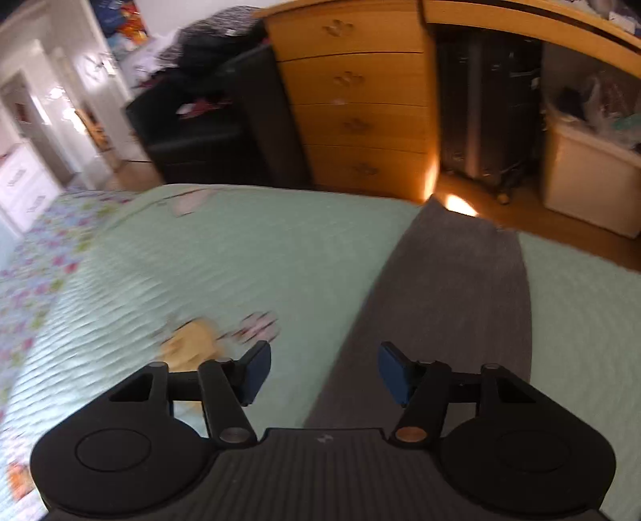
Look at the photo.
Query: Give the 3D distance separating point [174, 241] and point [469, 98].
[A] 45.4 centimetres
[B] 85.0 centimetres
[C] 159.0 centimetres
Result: B
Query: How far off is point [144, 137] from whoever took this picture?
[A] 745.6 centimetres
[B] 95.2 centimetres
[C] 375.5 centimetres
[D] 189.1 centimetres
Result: B
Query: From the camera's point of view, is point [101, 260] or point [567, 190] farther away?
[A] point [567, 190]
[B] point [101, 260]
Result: A
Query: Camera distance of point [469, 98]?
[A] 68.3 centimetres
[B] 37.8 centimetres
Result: A
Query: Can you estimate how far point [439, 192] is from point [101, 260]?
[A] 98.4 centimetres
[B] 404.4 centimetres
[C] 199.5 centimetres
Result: A
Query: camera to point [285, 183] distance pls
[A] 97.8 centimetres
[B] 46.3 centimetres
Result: A
